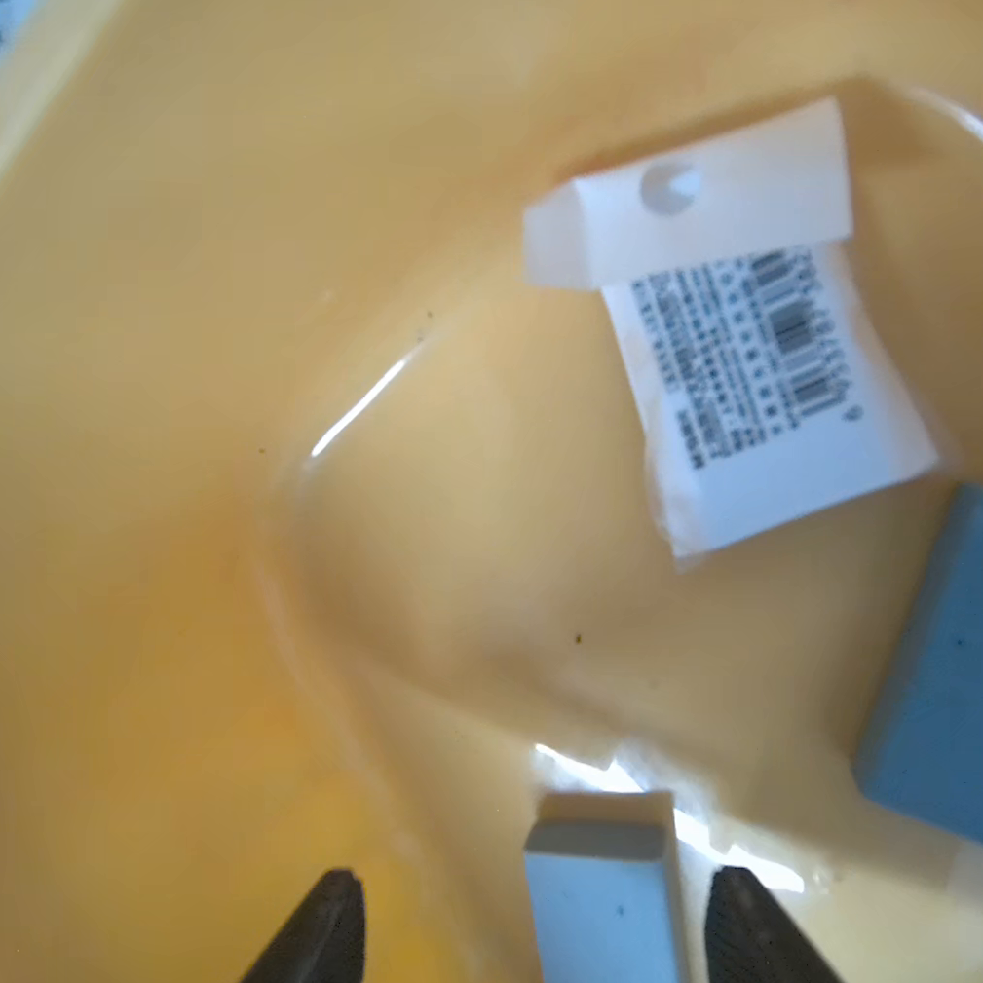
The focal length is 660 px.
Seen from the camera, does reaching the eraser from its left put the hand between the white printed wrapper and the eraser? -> No.
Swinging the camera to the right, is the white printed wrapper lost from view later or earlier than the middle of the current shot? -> Later.
